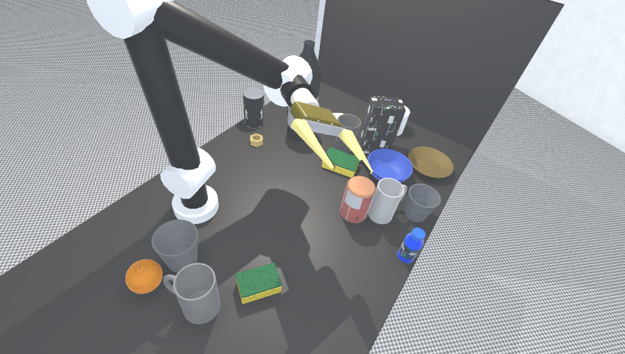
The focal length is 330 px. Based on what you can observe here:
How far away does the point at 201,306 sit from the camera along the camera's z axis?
0.615 meters

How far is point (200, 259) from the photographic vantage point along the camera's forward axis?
765 mm

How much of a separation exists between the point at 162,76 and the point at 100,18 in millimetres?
116

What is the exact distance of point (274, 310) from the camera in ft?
2.303

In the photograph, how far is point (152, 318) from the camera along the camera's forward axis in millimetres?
665

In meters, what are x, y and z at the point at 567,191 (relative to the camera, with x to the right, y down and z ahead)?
(1.812, 0.102, 2.373)

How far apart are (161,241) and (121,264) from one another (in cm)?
11.1

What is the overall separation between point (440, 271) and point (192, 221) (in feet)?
4.752

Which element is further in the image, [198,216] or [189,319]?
[198,216]

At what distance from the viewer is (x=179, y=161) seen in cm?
70.8

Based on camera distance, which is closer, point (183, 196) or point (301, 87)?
point (301, 87)

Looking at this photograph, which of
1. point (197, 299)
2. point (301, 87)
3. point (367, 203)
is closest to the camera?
point (197, 299)

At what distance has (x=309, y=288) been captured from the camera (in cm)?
74.5

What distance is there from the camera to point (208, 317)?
25.94 inches

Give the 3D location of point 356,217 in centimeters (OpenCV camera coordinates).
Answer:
(11.3, 10.4, 86.3)

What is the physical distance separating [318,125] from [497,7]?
726mm

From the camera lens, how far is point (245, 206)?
2.907ft

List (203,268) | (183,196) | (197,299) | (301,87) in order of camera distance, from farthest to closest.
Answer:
1. (183,196)
2. (301,87)
3. (203,268)
4. (197,299)

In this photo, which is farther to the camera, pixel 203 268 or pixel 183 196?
pixel 183 196

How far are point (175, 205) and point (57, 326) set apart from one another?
318 mm

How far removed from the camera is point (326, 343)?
2.193ft

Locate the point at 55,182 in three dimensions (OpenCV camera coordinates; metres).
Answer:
(-1.484, 0.032, 1.932)

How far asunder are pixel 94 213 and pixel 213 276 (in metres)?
1.541
